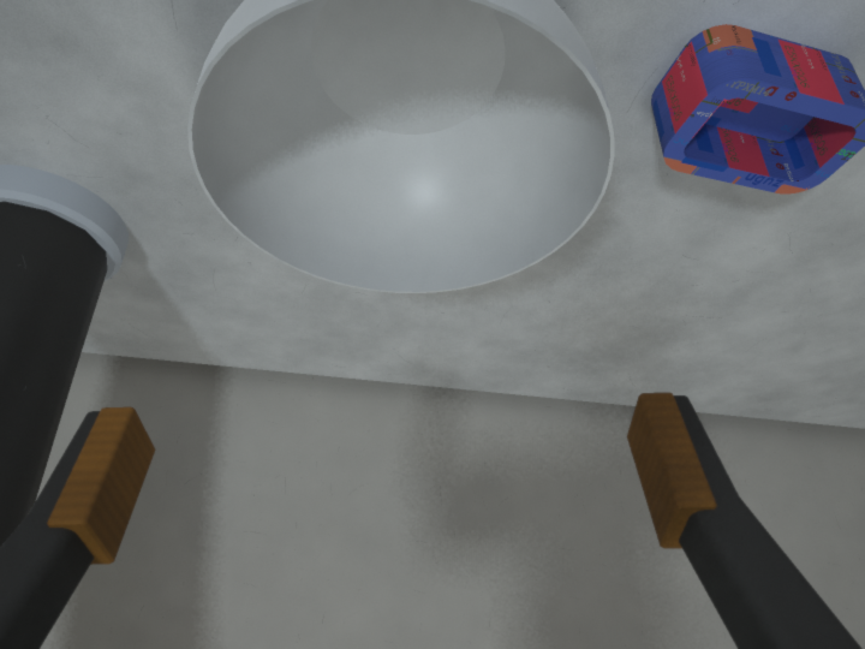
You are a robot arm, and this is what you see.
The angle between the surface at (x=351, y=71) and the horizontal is 0 degrees.
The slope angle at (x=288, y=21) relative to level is 42 degrees.
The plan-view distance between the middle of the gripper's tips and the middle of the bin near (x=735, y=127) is 165 millimetres.
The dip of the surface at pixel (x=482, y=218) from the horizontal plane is 68 degrees.
